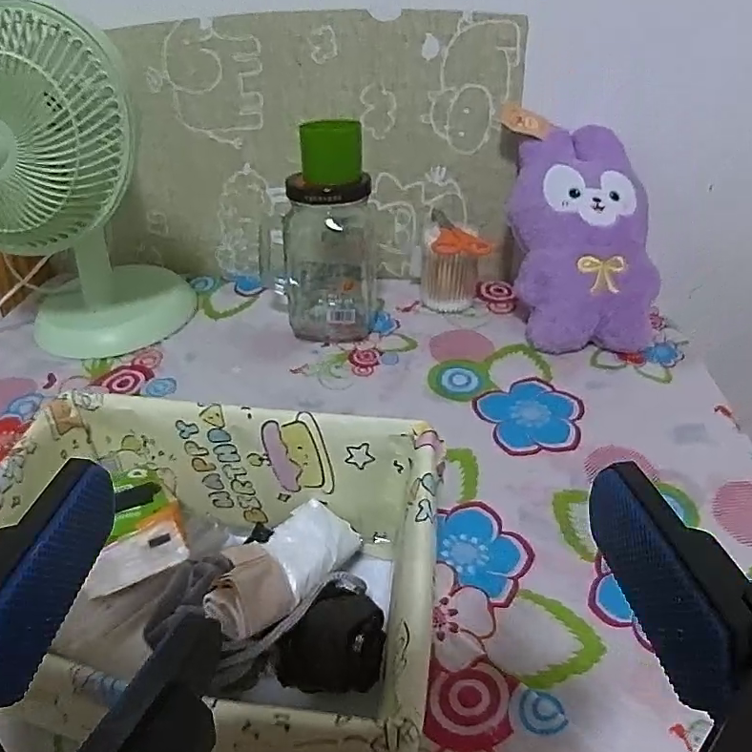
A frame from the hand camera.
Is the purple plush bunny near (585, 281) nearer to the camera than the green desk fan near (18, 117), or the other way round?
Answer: the green desk fan
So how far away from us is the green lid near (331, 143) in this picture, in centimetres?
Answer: 45.2 cm
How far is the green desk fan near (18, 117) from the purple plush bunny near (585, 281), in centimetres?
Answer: 46.4 cm
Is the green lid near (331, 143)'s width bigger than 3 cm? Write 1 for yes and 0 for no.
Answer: 1
